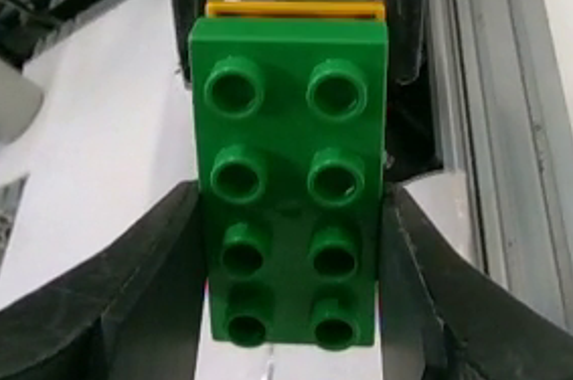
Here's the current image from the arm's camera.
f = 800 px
Input: what is distance of the green lego at (290, 91) to the camera
(Unit: centimetres)
Output: ~12.8 cm.
Input: teleop here, will the green lego at (290, 91) fit between the pads at 1.6 cm open?
Output: No.
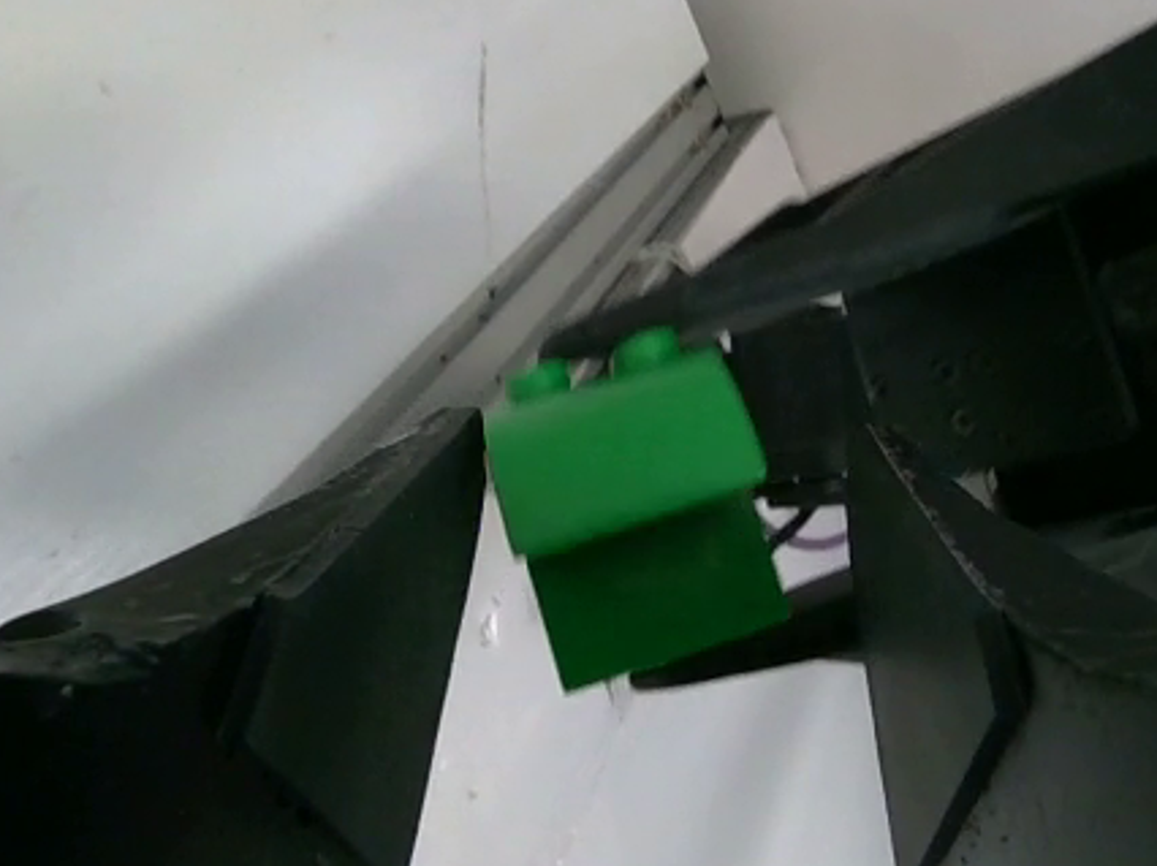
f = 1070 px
Input: what is distance of the green lego at (626, 471) to the camera
(Unit: centimetres)
Output: ~13.4 cm.
